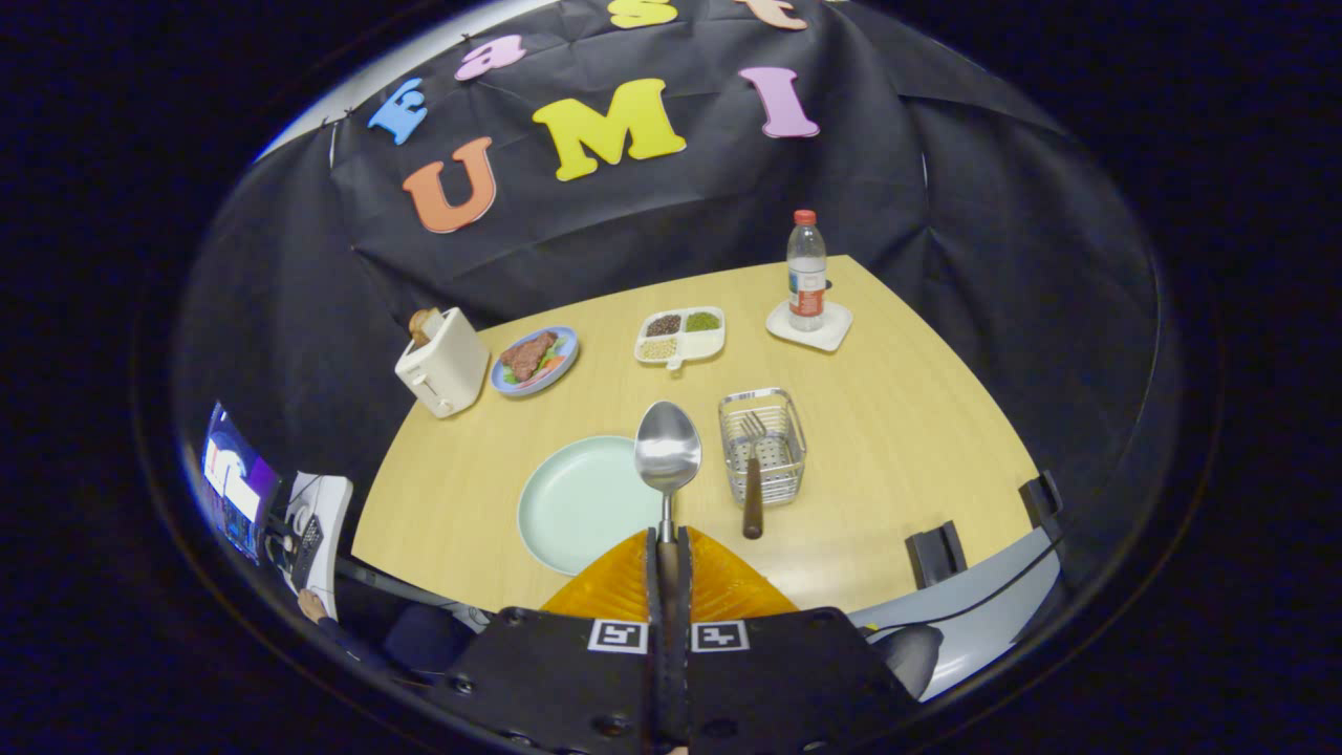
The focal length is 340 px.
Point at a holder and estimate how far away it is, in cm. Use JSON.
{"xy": [762, 446], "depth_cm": 37.6}
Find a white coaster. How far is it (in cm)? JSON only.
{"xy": [828, 335], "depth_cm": 50.8}
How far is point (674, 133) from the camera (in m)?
0.614
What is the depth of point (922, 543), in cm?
21.9
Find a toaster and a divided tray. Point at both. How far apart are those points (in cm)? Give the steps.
Toaster: at (441, 361), depth ≈ 49.5 cm
Divided tray: at (679, 336), depth ≈ 58.4 cm
Gap in the image plane ≈ 43.0 cm
Depth gap = 58.4 - 49.5 = 8.9 cm
Straight-line distance = √(gap in the image plane² + depth gap²) = √(43.0² + 8.9²) = 43.9 cm
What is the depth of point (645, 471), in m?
0.152
